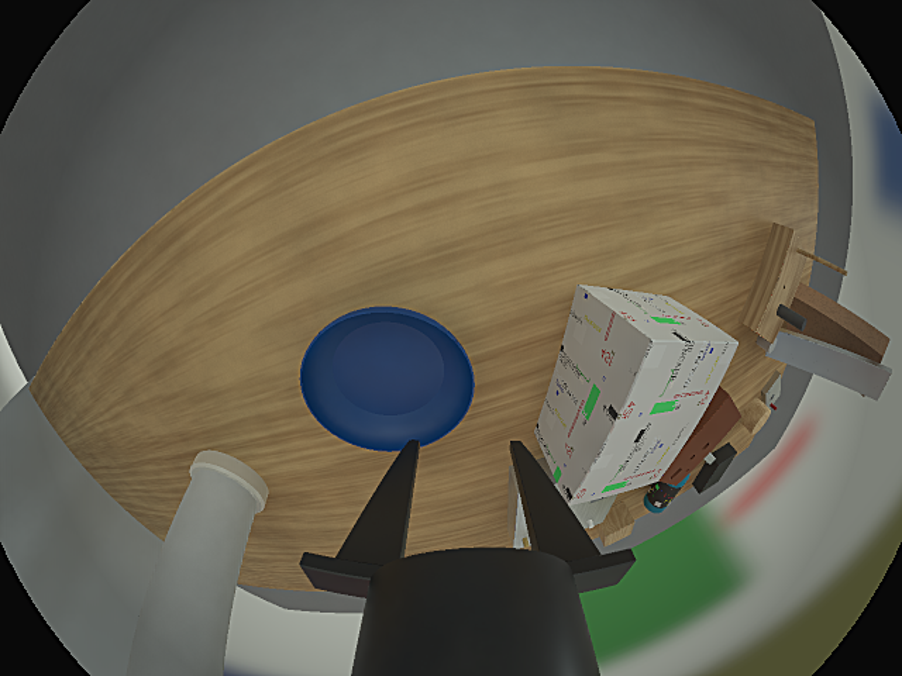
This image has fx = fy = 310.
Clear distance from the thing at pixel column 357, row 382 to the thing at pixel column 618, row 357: 2.7 in
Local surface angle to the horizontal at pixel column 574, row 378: 90°
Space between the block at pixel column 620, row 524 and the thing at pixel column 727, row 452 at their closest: 7.0 in
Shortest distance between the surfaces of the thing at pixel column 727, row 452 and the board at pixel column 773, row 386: 3.8 in
